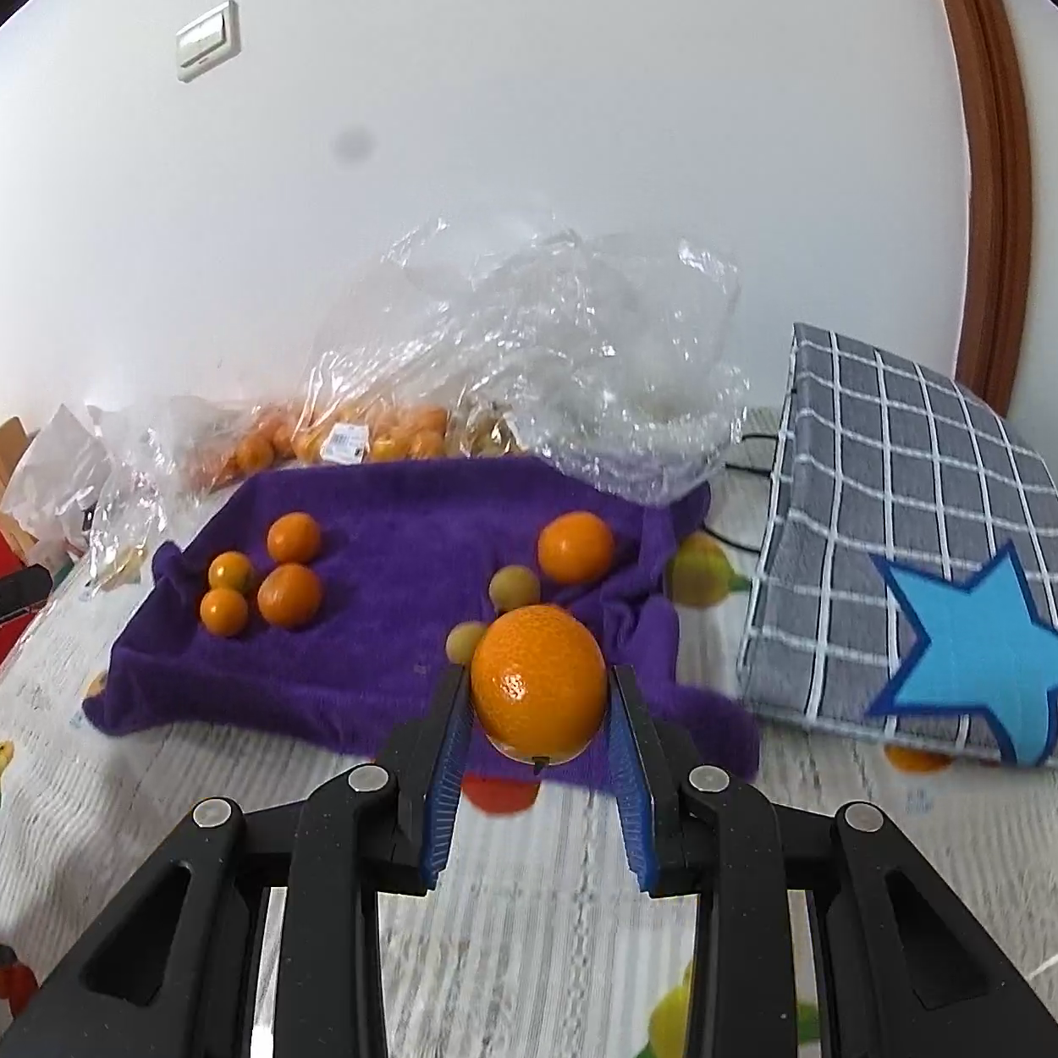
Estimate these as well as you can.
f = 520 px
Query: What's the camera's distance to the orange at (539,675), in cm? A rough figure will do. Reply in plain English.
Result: Looks like 10 centimetres.
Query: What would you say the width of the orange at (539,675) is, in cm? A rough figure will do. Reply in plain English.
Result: Maybe 3 centimetres.
